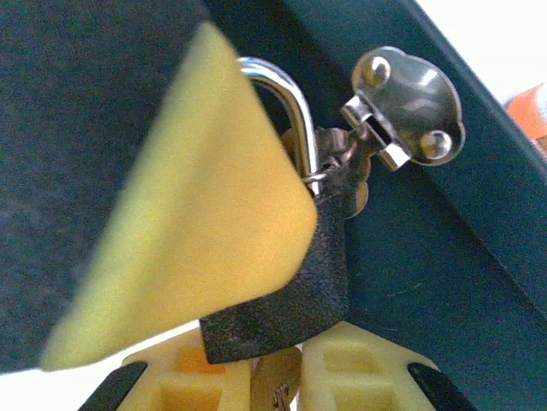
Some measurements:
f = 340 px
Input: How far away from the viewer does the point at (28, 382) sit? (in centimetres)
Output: 15.2
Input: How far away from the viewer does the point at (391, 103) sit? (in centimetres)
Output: 6.7
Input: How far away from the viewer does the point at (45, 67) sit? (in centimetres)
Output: 2.4
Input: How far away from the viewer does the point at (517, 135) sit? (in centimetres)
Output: 6.4
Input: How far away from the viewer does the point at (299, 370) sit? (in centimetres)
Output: 7.9
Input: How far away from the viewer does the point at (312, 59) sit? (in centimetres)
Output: 8.1
